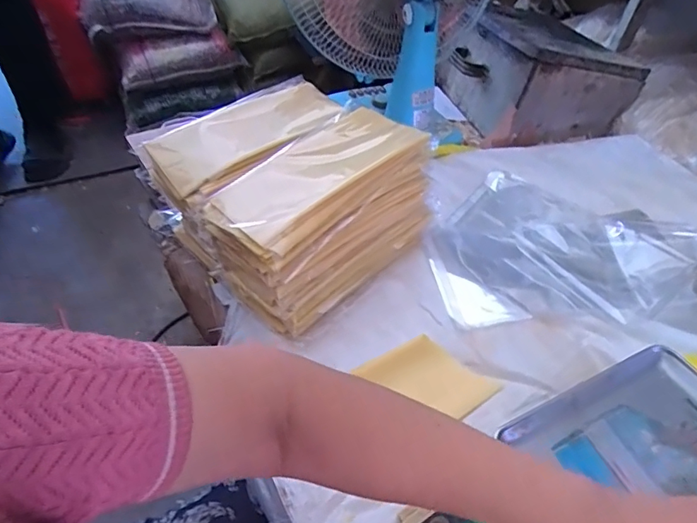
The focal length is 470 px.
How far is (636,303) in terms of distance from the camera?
0.64 meters

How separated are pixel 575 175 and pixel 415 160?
13.82 inches

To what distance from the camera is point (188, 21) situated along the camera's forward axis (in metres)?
1.63

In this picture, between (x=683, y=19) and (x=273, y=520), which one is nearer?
(x=273, y=520)

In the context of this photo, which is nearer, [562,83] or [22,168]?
[562,83]

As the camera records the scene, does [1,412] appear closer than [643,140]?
Yes

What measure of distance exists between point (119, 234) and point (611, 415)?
53.15 inches

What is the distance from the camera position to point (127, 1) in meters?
1.49

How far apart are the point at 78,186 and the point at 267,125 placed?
3.763ft

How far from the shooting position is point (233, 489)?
0.53 metres

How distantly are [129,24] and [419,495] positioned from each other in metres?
1.76

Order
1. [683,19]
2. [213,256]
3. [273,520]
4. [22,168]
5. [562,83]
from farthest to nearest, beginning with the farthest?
[22,168]
[683,19]
[562,83]
[213,256]
[273,520]

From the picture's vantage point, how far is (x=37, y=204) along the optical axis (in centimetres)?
141.9

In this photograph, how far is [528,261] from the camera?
721 mm

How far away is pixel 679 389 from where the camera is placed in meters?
0.46

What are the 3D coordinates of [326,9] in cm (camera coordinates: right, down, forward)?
(-3.8, -42.5, 79.5)

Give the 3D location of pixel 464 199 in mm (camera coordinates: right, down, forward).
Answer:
(197, -106, 798)

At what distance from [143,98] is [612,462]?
1734 mm

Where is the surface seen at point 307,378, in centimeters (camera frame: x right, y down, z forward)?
(-2.5, 6.9, 28.0)

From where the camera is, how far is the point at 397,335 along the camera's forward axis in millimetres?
608

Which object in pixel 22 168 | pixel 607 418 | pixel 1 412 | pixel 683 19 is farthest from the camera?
pixel 22 168

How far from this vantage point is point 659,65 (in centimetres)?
95.6

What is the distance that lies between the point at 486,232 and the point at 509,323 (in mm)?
186
